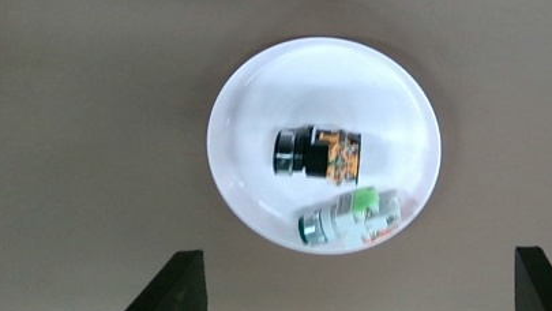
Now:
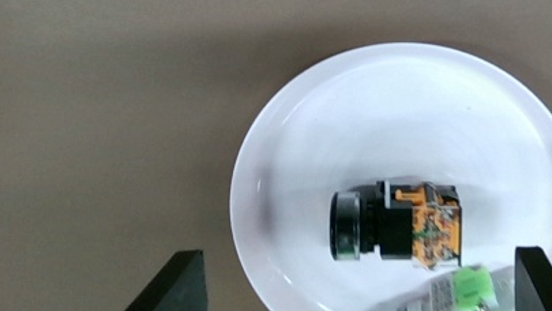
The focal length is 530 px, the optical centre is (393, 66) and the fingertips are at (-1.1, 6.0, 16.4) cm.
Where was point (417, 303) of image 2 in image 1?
[328, 208]
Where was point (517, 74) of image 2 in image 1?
[410, 70]
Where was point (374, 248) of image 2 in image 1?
[301, 169]
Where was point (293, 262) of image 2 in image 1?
[247, 174]
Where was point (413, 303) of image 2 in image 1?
[326, 208]
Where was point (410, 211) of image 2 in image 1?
[327, 147]
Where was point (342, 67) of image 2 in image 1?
[291, 49]
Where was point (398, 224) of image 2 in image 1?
[319, 155]
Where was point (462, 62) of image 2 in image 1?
[374, 55]
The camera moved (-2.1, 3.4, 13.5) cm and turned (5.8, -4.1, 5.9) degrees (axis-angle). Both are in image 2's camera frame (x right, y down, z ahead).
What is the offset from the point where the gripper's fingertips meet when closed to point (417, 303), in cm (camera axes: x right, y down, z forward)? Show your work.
In image 1: (328, 208)
Lens distortion: small
Corrected for the turn = (328, 208) rotated by (-5.8, 4.1, -5.9) degrees = (383, 271)
Parallax in x = 383 - 417 = -34 px
Pixels from centre = 383 - 393 = -10 px
Depth = (focal length * move right - pixels from centre * move ahead) / parallax = (530 * (-2.1) - (-10) * 13.5) / (-34) = (-1113 - (-135)) / (-34) = -978 / (-34) = 28.8 cm
Right of the camera: about 1.3 cm
Down from the camera: about 13.0 cm
Offset = (right, down, depth) - fingertips = (1.3, 13.0, 28.8) - (-1.1, 6.0, 16.4) = (2.4, 7.0, 12.4) cm
If I closed now, would that point be between the fingertips? no
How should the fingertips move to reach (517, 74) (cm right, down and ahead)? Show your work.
In image 1: (410, 70)
Lens distortion: small
Corrected for the turn = (410, 70) rotated by (-5.8, 4.1, -5.9) degrees = (451, 120)
Parallax in x = 451 - 517 = -66 px
Pixels from centre = 451 - 393 = 58 px
Depth = (focal length * move right - pixels from centre * move ahead) / parallax = (530 * (-2.1) - 58 * 13.5) / (-66) = (-1113 - 783) / (-66) = -1896 / (-66) = 28.7 cm
Right of the camera = (x - centre x) * depth / focal length = (517 - 393) * 28.7 / 530 = 6.7 cm
Down from the camera = (y - centre y) * depth / focal length = (74 - 66) * 28.7 / 530 = 0.4 cm
Offset = (right, down, depth) - fingertips = (6.7, 0.4, 28.7) - (-1.1, 6.0, 16.4) = (7.8, -5.6, 12.3) cm
If I closed now, would that point be between the fingertips? no
